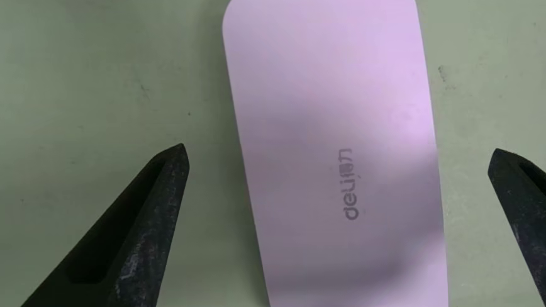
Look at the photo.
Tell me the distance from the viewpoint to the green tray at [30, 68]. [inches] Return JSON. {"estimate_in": 5.9}
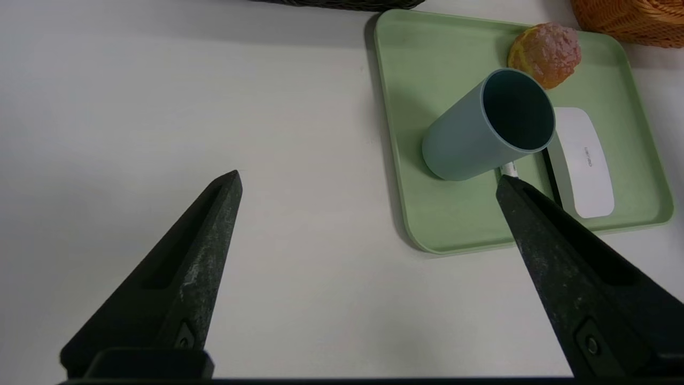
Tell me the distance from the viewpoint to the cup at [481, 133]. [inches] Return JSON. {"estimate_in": 10.4}
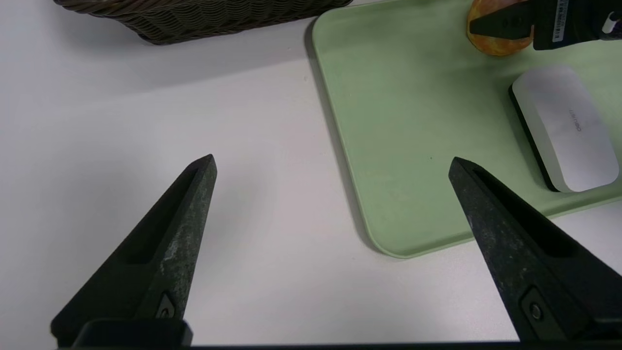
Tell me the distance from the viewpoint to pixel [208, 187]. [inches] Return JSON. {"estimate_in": 4.5}
